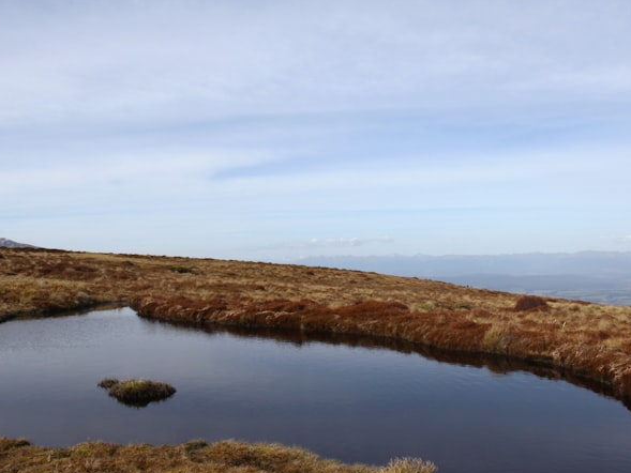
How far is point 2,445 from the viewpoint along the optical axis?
51.4ft

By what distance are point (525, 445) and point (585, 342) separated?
1548 centimetres

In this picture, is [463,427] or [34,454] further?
[463,427]

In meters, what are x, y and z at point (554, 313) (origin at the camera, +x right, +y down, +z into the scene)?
(19.35, 6.21, 46.38)

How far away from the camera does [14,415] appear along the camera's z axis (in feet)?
64.4

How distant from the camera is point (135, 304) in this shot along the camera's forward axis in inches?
2108

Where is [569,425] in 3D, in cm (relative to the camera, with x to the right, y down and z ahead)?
(925, 695, 2123)

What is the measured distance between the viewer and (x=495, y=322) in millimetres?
38081

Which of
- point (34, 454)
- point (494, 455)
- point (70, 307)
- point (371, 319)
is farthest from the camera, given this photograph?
point (70, 307)

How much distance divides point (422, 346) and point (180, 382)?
17.2m

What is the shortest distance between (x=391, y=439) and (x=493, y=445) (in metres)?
3.24

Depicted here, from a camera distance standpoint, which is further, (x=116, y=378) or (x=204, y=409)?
(x=116, y=378)

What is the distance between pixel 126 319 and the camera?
151 feet

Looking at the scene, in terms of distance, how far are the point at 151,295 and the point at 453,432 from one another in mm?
42443

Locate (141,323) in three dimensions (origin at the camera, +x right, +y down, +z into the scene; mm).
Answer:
(-14816, 7424, 44164)

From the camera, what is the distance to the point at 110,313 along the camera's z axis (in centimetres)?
4892

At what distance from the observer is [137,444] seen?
16.5 meters

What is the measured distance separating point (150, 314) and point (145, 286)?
1682 cm

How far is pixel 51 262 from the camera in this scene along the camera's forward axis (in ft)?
241

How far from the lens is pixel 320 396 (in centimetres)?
2399

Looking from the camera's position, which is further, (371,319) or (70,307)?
(70,307)

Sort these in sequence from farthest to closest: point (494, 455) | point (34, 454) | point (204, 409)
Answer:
point (204, 409), point (494, 455), point (34, 454)

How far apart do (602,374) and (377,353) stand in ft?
38.4
